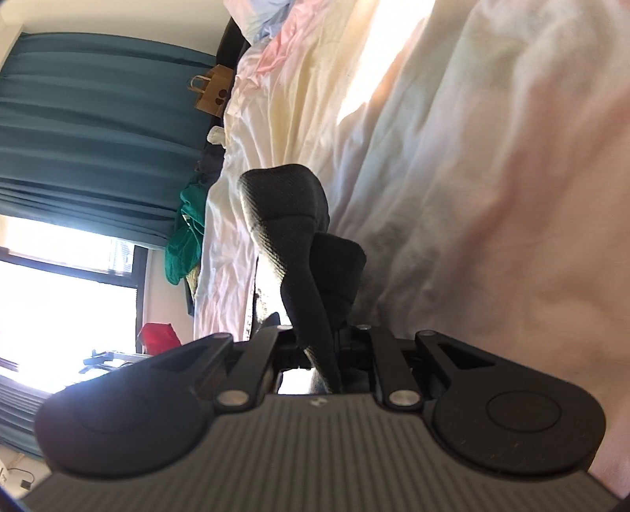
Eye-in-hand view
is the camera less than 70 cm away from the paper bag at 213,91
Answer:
No.
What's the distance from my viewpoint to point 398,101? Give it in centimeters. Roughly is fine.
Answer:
Its depth is about 18 cm.
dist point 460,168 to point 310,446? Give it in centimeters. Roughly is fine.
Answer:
12 cm
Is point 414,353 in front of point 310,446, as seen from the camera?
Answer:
No.
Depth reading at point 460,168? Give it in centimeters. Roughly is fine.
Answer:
The depth is 12 cm.
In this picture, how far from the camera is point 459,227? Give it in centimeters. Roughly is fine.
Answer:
Approximately 12 cm.
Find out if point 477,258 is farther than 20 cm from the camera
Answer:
No.
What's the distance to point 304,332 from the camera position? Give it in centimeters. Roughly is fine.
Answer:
Roughly 9 cm.
